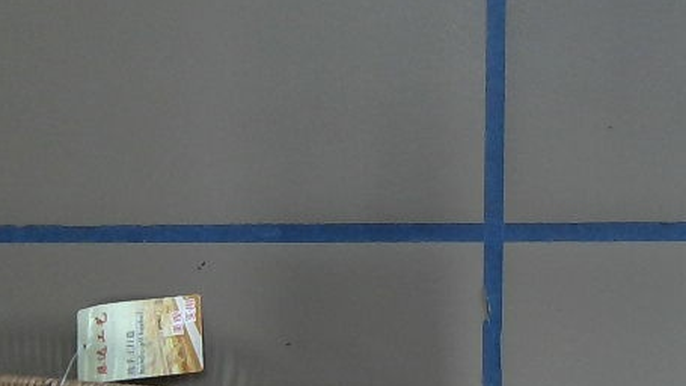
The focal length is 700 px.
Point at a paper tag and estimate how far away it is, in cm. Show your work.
Pixel: (139, 336)
Endpoints: (77, 346), (202, 333)
Apparent size = √((202 − 77)² + (346 − 333)²) = 126 px
Actual size ≈ 7.0 cm
Distance = focal length × actual size / apparent size = 700 × 7.0 / 126 = 38.9 cm
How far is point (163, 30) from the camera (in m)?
0.39
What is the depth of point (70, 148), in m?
0.39
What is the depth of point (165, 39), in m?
0.39
